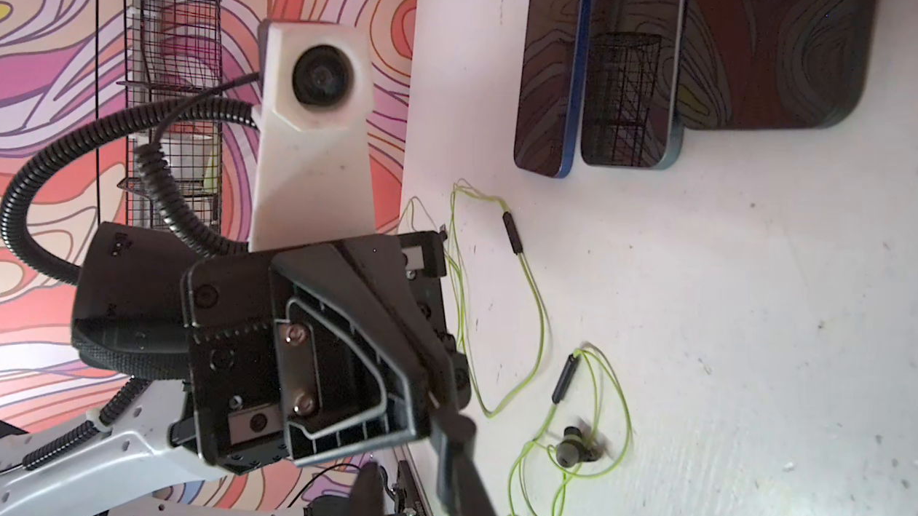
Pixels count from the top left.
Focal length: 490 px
Which way, and how far, should the hand shift sideways to be centered on the phone seen at (x=556, y=20)? A rough figure will do. Write numbers in words. Right: nine centimetres
The phone seen at (x=556, y=20) is how far from the camera? A rough figure will do. Write numbers in words. Thirty-three centimetres
How much up or down, in end-effector terms, separates the jaws' aim from the phone seen at (x=556, y=20)? A rough figure will do. Write numbers in words. Up: five centimetres
